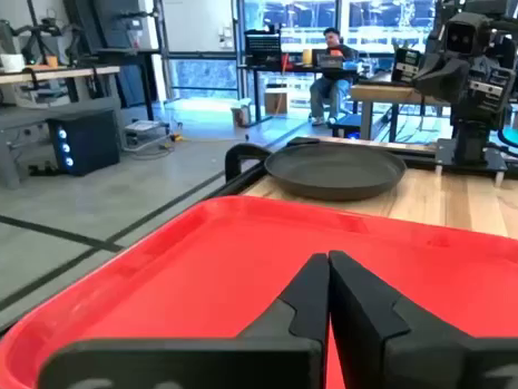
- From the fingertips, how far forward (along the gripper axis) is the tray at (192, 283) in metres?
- 0.231m in the pointing direction.
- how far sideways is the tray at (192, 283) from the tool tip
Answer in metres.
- About 0.117m to the left.
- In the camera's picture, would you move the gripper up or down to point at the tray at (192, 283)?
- Move down in the image.
